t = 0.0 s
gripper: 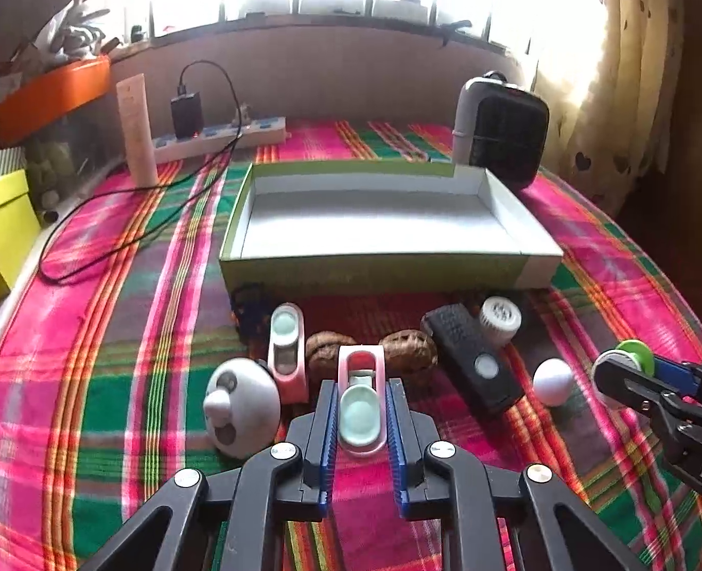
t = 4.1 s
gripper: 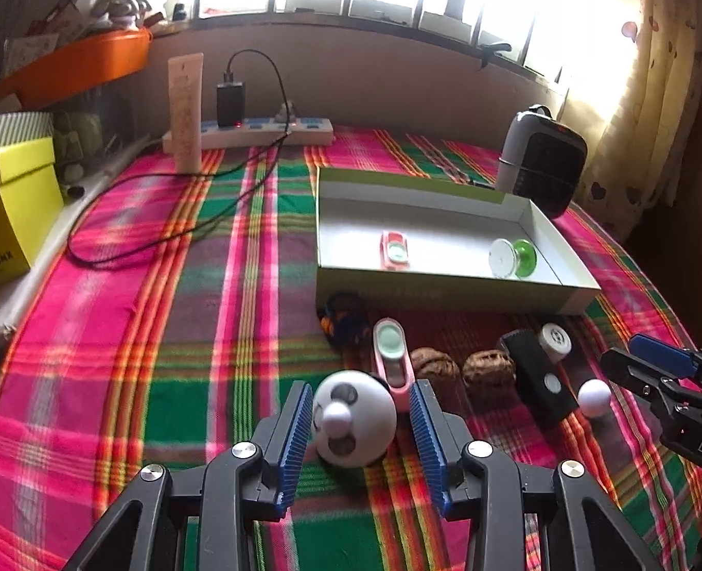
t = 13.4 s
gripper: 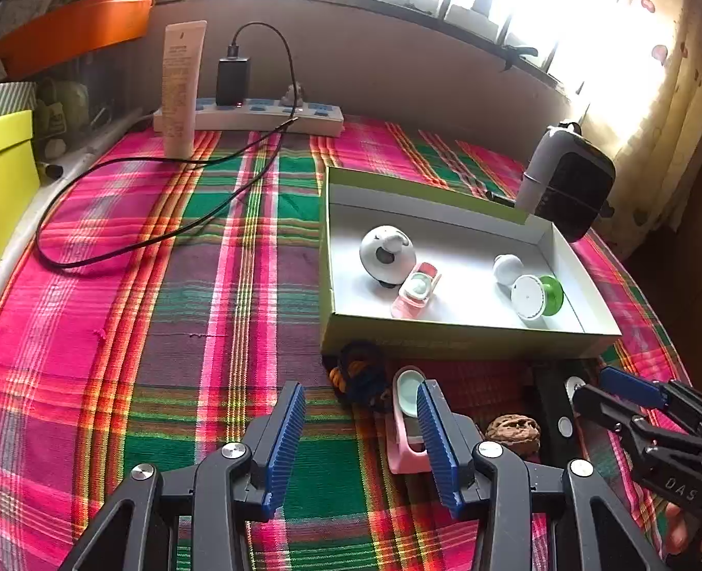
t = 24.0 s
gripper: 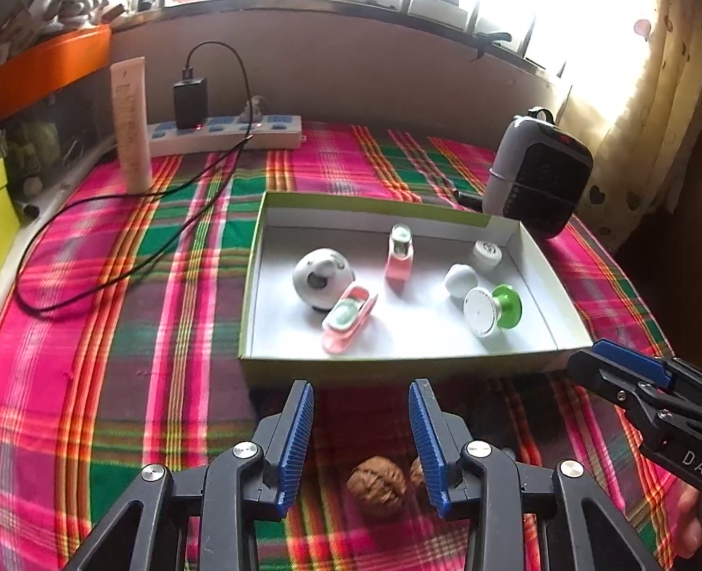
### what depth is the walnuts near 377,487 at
Estimated at 11.9 centimeters.

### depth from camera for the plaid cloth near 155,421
Roughly 13.8 centimeters from the viewpoint.

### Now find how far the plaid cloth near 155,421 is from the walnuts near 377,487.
That's roughly 12.3 centimeters.

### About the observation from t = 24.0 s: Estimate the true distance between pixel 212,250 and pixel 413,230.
Looks like 16.9 centimeters.

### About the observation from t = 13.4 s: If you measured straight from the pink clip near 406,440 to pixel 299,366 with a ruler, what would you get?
About 6.6 centimeters apart.

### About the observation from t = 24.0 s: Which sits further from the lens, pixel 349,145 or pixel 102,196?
That's pixel 349,145.

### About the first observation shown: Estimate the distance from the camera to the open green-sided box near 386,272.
About 19.0 centimeters from the camera.

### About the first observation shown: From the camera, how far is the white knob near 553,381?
Roughly 14.0 centimeters from the viewpoint.

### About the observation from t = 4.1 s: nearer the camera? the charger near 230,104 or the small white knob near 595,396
The small white knob is nearer the lens.

